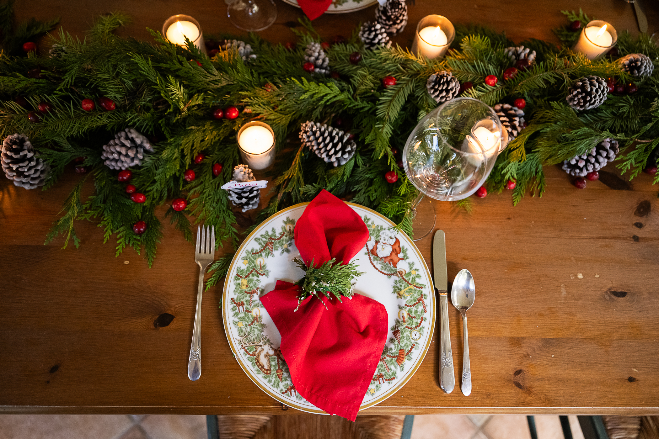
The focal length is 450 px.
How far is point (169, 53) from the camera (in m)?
0.60
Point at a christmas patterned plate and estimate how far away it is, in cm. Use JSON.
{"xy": [377, 283], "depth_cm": 57.5}
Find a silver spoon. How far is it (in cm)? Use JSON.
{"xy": [463, 305], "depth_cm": 57.7}
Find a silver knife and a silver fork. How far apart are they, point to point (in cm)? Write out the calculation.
Silver knife: at (443, 310), depth ≈ 57.3 cm
Silver fork: at (203, 264), depth ≈ 58.2 cm
Difference in the image plane ≈ 31.0 cm
Depth difference = 58.2 - 57.3 = 0.9 cm
Distance = sqrt(difference in the image plane^2 + depth difference^2) = sqrt(31.0^2 + 0.9^2) = 31.0 cm
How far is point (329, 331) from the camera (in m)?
0.54
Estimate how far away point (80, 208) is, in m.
0.58
